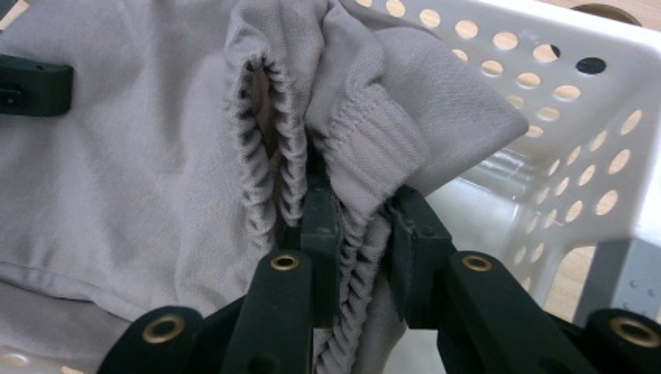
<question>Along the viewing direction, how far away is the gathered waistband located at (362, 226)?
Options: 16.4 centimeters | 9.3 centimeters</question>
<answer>9.3 centimeters</answer>
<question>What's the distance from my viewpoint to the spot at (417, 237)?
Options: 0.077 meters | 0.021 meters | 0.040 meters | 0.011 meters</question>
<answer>0.077 meters</answer>
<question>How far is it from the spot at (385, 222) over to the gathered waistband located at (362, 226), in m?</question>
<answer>0.007 meters</answer>
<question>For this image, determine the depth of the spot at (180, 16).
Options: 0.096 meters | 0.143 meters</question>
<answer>0.143 meters</answer>
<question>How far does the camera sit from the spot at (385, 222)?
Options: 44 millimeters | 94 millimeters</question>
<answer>94 millimeters</answer>
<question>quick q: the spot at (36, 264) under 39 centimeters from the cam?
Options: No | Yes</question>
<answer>Yes</answer>
